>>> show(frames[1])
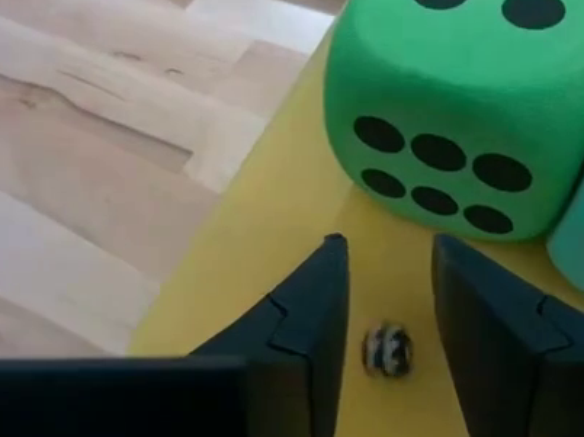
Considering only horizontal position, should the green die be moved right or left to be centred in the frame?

left

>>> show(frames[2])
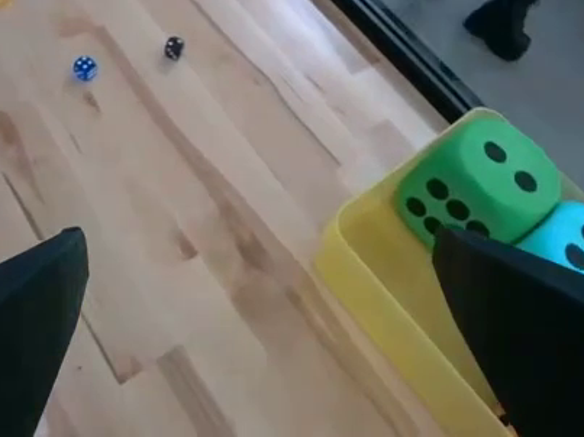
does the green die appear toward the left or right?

right

